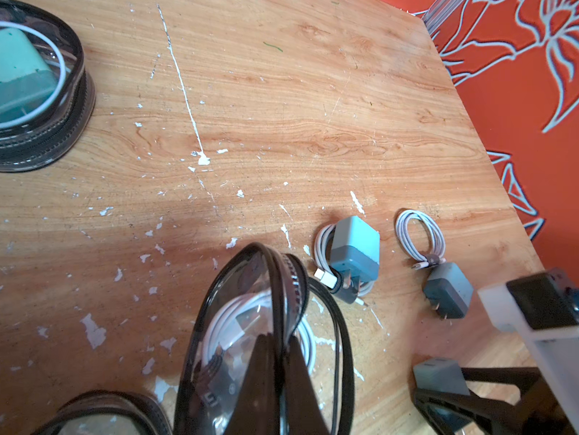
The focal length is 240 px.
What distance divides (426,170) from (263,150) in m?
0.262

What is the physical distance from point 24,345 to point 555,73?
782mm

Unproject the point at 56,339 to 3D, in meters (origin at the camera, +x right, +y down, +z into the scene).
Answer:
(-0.137, 0.066, 0.140)

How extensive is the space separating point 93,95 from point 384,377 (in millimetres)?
336

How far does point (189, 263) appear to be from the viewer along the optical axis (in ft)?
0.609

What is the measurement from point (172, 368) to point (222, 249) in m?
0.082

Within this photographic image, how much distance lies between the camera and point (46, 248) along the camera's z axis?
0.150 meters

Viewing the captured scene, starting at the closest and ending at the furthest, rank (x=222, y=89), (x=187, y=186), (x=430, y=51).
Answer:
(x=187, y=186), (x=222, y=89), (x=430, y=51)

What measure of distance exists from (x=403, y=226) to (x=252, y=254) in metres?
0.231

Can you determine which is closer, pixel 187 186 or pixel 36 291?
pixel 36 291

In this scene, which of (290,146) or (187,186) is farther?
(290,146)

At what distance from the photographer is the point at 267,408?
6.3 centimetres

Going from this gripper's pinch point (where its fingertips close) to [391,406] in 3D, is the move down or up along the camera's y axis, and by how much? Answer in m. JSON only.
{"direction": "down", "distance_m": 0.108}

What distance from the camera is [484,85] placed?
54.7cm

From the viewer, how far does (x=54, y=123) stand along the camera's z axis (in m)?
0.148

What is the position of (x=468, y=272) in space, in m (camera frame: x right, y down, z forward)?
(0.238, 0.068, 0.334)

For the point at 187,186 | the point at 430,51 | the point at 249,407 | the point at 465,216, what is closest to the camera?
the point at 249,407

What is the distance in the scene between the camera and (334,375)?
207mm

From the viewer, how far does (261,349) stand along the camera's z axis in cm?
8.4

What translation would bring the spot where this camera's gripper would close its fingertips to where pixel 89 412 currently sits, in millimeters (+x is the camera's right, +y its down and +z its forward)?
(-95, 41, 21)

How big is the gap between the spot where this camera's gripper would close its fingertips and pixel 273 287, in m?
0.022

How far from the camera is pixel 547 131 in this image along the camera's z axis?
472 mm

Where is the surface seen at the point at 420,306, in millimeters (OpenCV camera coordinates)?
(145, 91, 277)

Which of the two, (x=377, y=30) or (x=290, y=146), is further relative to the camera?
(x=377, y=30)

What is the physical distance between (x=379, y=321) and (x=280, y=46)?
0.330 metres

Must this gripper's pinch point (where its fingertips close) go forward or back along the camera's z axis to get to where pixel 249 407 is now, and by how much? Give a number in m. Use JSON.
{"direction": "back", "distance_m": 0.034}

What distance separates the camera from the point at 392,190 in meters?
0.321
